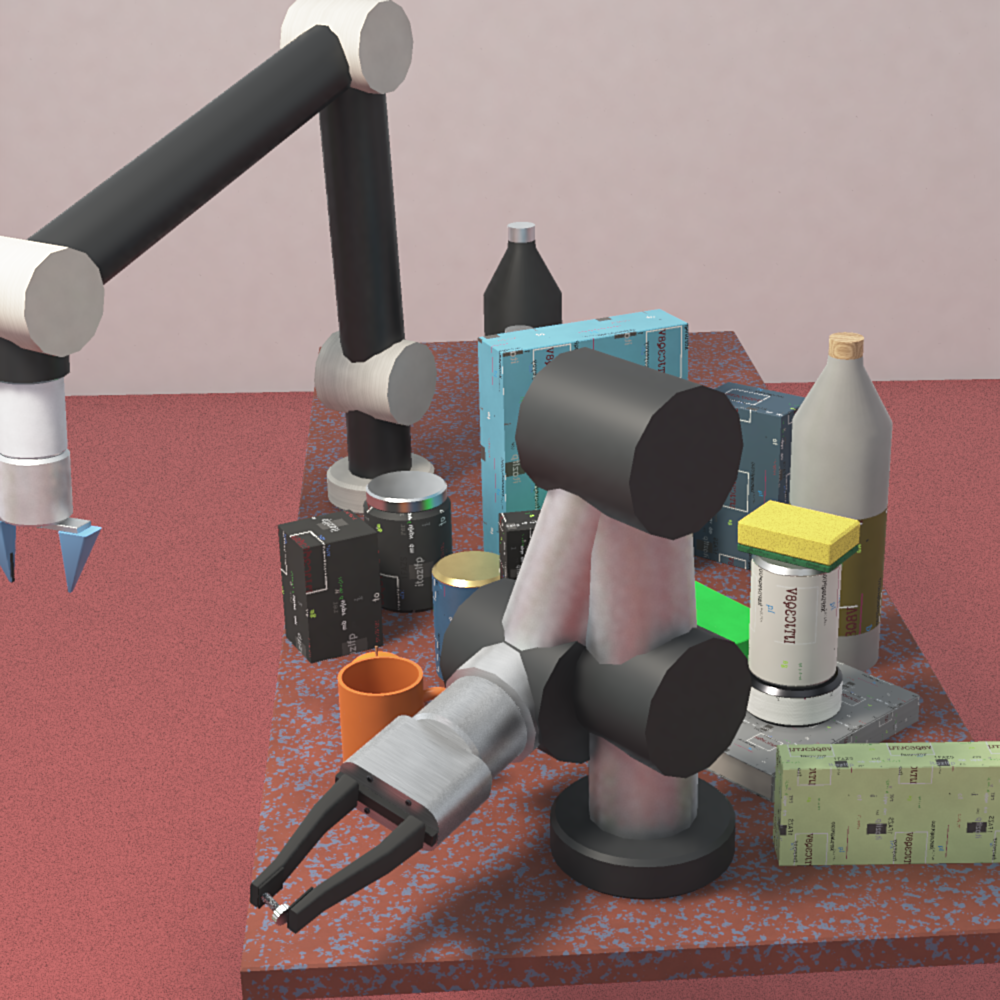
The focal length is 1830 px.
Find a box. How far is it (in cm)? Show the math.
Location: (331, 585)
Endpoints: (326, 514), (337, 657)
Size in pixels = √((337 - 326)² + (657 - 514)²) = 143 px
Actual size ≈ 13.7 cm
Depth = focal length × actual size / size in pixels = 1830 × 13.7 / 143 = 175.3 cm
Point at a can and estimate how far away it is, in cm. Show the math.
Location: (793, 623)
Endpoints: (750, 620), (837, 624)
Size in pixels = √((837 - 750)² + (624 - 620)²) = 87 px
Actual size ≈ 7.2 cm
Depth = focal length × actual size / size in pixels = 1830 × 7.2 / 87 = 151.4 cm
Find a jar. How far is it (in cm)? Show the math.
Location: (409, 535)
Endpoints: (404, 471), (413, 612)
Size in pixels = √((413 - 404)² + (612 - 471)²) = 141 px
Actual size ≈ 14.2 cm
Depth = focal length × actual size / size in pixels = 1830 × 14.2 / 141 = 184.3 cm
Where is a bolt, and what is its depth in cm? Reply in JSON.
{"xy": [278, 910], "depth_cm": 118.9}
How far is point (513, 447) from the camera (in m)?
1.756
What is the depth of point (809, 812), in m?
1.383
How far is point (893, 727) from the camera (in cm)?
158.0
